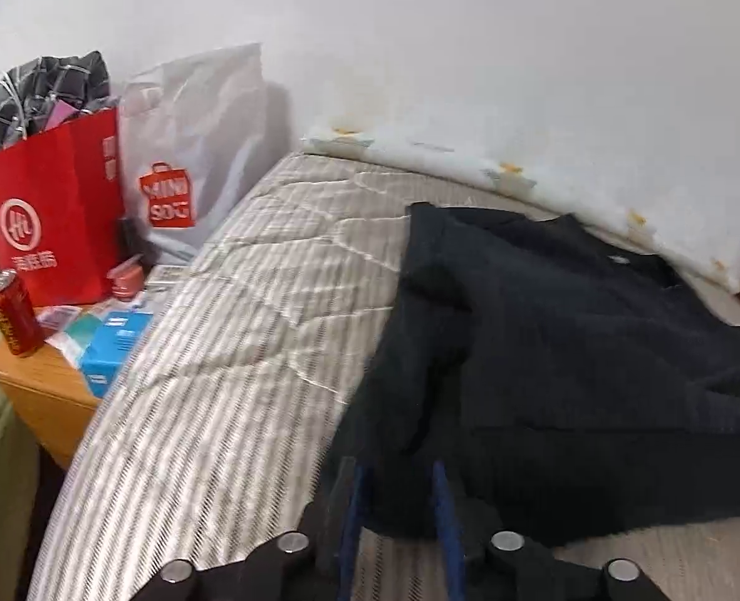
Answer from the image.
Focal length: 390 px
measured depth of the spot at (77,417): 357 mm
the spot at (302,96) / the spot at (77,417) distance: 533 mm
the spot at (302,96) z-depth: 524 mm
the spot at (557,185) range from camera: 543 mm
